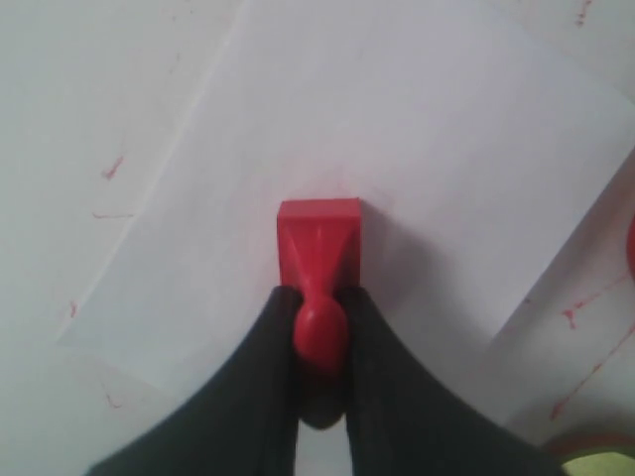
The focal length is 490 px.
In the real scene, pixel (616,422) and pixel (634,192) are separated by 0.072 metres, point to point.
In camera coordinates, pixel (472,167) has a depth of 0.126 metres.
Between pixel (528,156) and pixel (616,422), the one closer to the camera is pixel (528,156).
The distance from the camera to pixel (634,192) comes out to 0.127 metres.
From where the picture was taken, pixel (617,153) is about 0.124 metres away.
The range from the camera to pixel (127,282) is 0.137 metres.
